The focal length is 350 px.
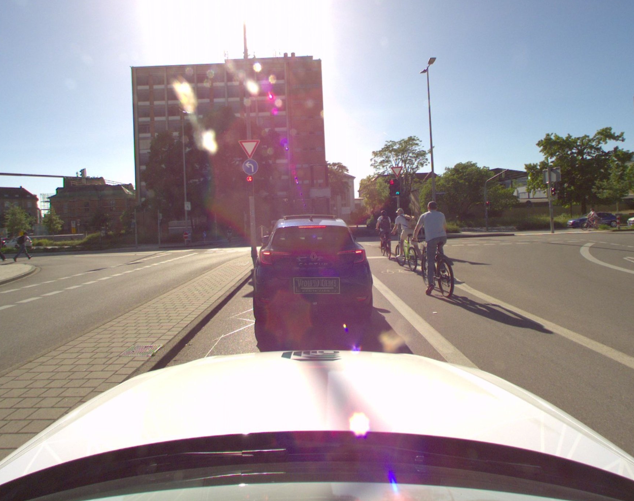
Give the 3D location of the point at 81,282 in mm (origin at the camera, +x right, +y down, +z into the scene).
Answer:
(-6705, 899, 9963)

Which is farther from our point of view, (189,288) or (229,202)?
(229,202)

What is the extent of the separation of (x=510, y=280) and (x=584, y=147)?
168ft

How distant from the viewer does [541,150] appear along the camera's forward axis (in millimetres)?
47072

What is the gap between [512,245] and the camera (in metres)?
16.2

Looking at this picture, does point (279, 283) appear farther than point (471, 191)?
No

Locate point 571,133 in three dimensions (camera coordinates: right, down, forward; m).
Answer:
(31.63, -14.45, 44.10)

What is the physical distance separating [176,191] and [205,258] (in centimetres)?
3725

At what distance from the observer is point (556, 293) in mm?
7074

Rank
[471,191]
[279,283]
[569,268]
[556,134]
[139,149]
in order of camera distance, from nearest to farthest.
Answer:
1. [279,283]
2. [569,268]
3. [471,191]
4. [556,134]
5. [139,149]

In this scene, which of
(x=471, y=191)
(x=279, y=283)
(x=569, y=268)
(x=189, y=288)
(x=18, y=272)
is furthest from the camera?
(x=471, y=191)

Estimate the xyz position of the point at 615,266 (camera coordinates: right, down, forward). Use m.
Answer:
(8.28, 0.40, 10.24)

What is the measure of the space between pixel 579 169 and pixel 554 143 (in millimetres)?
4254

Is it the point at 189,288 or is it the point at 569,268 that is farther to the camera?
the point at 569,268

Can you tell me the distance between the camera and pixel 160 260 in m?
16.0

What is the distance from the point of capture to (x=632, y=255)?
12.0 meters

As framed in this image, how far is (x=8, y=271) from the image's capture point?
46.1ft

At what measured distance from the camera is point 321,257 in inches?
197

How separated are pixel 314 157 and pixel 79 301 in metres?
74.4

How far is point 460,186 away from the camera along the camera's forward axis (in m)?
41.4

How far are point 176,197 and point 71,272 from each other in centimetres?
4102

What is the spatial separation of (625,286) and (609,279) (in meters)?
0.80

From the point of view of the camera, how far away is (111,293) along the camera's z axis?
26.4 ft
